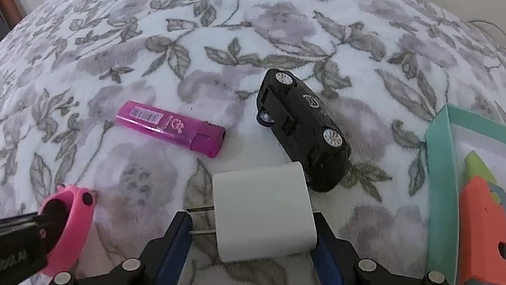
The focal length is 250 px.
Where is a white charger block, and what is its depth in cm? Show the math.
Location: (263, 206)
Opposite edges: (215, 219), (310, 205)
Size in the image = √((310 - 215)² + (219 - 205)²) = 96 px
True size ≈ 4.0 cm
Depth = focal length · true size / size in the image = 250 · 4.0 / 96 = 10.4 cm
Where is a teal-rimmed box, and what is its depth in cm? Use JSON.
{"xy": [453, 121], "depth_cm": 12.1}
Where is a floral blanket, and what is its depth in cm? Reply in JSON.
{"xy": [189, 35], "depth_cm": 19.4}
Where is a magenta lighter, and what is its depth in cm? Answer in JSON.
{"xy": [196, 135], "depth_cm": 14.0}
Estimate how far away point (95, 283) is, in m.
0.065
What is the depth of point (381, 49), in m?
0.180
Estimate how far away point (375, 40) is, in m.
0.186
